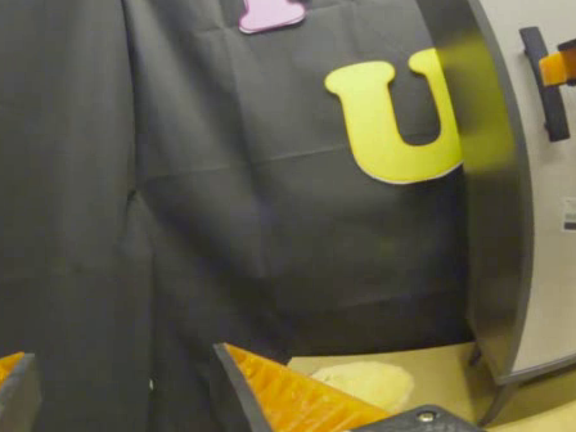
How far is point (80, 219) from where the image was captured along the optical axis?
95.8 centimetres

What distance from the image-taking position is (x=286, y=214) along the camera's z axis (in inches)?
42.44

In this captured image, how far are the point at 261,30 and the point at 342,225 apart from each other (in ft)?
2.18

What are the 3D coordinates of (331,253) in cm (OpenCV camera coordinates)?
(11.5, 11.0, 106.1)

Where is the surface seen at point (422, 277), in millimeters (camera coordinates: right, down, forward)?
(359, 184, 1026)

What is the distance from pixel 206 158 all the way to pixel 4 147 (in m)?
0.55

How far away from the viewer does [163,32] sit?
1.16m

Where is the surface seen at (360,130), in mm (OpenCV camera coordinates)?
(194, -233, 1027)

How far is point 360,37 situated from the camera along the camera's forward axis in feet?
3.41

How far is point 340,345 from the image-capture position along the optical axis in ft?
3.60

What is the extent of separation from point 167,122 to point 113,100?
0.20m

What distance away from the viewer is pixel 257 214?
3.588 feet

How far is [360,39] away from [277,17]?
0.871 ft

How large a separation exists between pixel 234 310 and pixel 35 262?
1.809 feet

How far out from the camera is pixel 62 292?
868 millimetres

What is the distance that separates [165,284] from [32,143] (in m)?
0.59

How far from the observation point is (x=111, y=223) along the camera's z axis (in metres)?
1.06

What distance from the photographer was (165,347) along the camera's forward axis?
1.15 metres
